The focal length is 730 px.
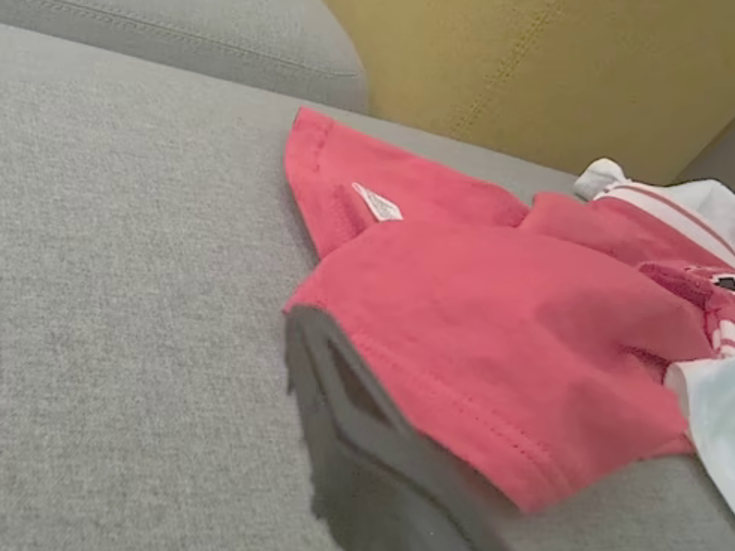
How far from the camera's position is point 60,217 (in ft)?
0.762

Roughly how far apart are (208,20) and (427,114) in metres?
0.233

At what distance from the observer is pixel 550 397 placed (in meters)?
0.230

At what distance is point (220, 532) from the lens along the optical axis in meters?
0.184

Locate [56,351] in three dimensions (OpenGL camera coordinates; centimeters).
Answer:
(-8.5, -2.2, -19.1)

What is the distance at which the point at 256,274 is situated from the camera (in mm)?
267

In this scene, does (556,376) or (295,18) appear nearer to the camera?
(556,376)

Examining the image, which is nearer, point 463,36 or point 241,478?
point 241,478

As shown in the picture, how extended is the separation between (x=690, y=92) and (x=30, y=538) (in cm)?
72.2

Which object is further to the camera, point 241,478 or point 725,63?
point 725,63

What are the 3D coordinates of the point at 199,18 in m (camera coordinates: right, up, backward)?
(-0.127, 0.203, -0.564)

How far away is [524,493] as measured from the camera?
225mm

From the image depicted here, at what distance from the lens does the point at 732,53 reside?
0.732 meters

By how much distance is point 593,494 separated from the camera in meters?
0.282

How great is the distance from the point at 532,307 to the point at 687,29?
0.534 metres

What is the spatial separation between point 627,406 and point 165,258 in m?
0.146

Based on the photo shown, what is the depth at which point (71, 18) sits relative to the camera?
49.4 centimetres

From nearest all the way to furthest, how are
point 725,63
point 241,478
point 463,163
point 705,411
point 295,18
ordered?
point 241,478
point 705,411
point 463,163
point 295,18
point 725,63

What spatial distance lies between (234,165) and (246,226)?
49 millimetres

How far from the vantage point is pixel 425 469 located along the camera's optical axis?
81 millimetres

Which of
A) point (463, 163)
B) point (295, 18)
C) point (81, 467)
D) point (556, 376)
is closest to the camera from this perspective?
point (81, 467)

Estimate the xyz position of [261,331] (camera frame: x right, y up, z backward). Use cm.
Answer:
(-3.4, -1.9, -24.4)

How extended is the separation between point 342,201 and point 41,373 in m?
0.149
